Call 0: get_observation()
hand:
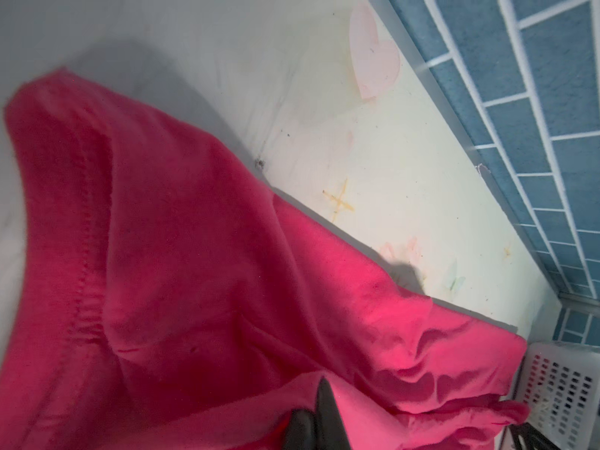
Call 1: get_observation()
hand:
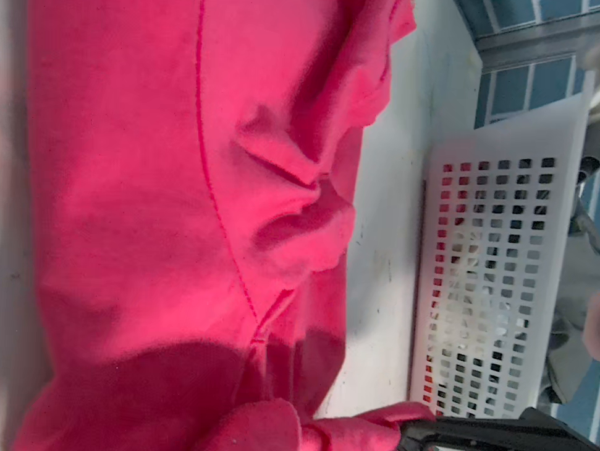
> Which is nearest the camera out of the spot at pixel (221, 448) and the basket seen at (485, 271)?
the spot at pixel (221, 448)
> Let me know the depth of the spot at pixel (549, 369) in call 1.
roughly 0.466 m
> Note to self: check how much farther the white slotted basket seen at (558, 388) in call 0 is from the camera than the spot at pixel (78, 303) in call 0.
roughly 0.296 m
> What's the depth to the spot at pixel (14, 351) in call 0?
roughly 0.092 m
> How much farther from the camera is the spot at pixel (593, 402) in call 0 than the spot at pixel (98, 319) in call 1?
0.258 m
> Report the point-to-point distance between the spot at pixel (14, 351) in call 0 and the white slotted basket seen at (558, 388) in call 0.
roughly 0.674 m
